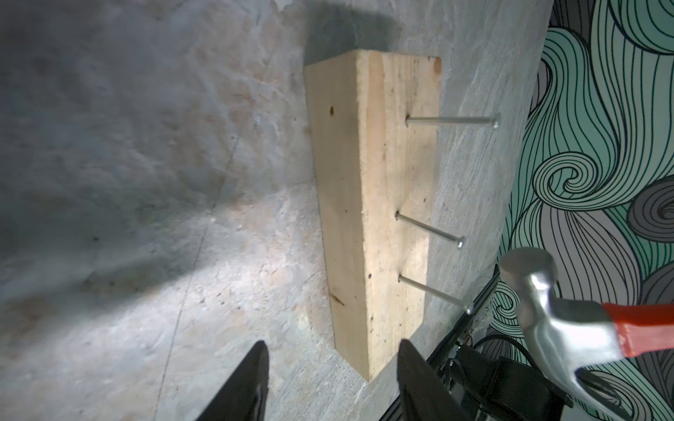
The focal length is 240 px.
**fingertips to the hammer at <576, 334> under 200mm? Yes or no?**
Yes

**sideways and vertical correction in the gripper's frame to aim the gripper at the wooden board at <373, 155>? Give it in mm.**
Right by 21mm, up by 59mm

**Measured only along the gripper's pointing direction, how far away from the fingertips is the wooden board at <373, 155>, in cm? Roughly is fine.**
6cm

